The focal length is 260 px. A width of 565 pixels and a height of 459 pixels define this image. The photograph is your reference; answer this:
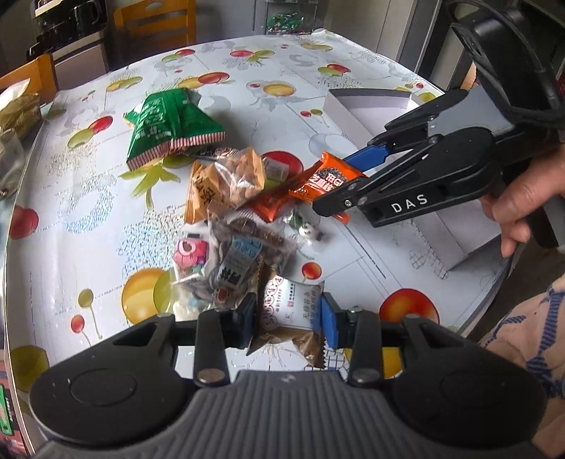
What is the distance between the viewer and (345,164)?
0.714 ft

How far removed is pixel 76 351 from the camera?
0.16 m

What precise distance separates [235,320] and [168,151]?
0.24 m

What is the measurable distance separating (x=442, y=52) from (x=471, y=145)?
3.79 metres

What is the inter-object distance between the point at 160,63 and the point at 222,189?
0.51 meters

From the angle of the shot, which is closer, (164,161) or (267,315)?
(267,315)

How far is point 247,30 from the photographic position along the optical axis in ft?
4.03

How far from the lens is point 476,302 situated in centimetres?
22.1

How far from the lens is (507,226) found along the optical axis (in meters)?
0.13

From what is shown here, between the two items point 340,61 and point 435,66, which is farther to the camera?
point 435,66

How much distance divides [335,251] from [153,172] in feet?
0.75

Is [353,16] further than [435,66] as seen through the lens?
No

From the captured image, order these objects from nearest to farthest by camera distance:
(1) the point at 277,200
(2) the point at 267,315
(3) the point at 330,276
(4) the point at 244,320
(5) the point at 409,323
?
(5) the point at 409,323 < (4) the point at 244,320 < (2) the point at 267,315 < (3) the point at 330,276 < (1) the point at 277,200

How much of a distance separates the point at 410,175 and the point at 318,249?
0.13 metres

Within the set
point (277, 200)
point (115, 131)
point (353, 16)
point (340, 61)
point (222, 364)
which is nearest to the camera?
point (222, 364)

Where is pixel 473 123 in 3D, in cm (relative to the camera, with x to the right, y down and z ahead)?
(11.1, -6.6, 11.5)

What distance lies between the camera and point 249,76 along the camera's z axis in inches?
17.24

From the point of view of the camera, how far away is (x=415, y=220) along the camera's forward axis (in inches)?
10.55

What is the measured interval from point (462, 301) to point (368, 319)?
203 mm

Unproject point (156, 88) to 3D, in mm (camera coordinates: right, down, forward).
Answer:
(-252, -285, 404)

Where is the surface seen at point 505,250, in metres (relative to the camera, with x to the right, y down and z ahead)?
(0.165, 0.012, 0.146)

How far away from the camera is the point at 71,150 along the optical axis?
0.973 ft

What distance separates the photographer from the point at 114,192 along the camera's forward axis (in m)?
0.26
